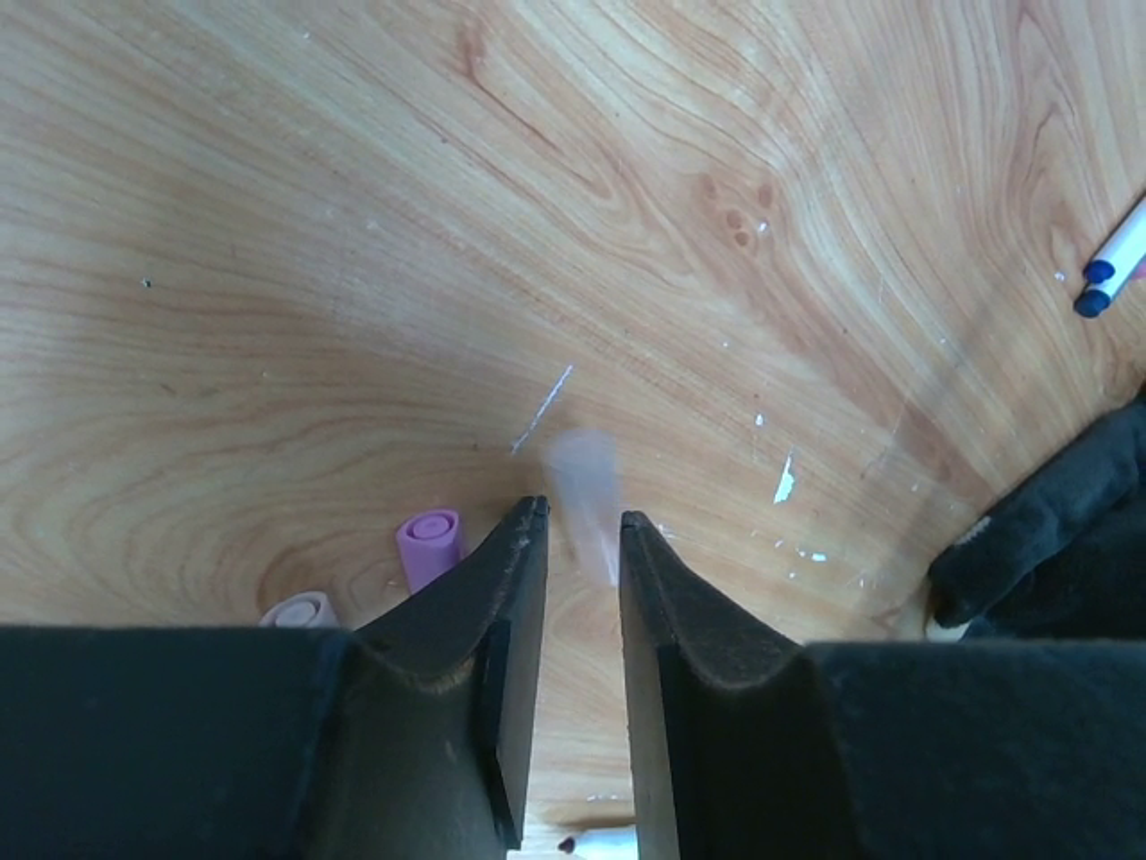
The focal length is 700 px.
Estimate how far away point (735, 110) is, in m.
0.147
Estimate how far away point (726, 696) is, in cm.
4.4
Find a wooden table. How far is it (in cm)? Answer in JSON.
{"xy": [536, 215], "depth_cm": 12.9}
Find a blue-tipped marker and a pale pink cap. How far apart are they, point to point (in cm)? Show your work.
Blue-tipped marker: pixel (1116, 271), depth ≈ 27.7 cm
Pale pink cap: pixel (301, 610), depth ≈ 12.4 cm
Offset in the image plane ≈ 28.1 cm
Depth offset = 27.7 - 12.4 = 15.3 cm
Total distance = sqrt(offset in the image plane^2 + depth offset^2) = sqrt(28.1^2 + 15.3^2) = 32.0 cm
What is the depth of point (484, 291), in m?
0.128
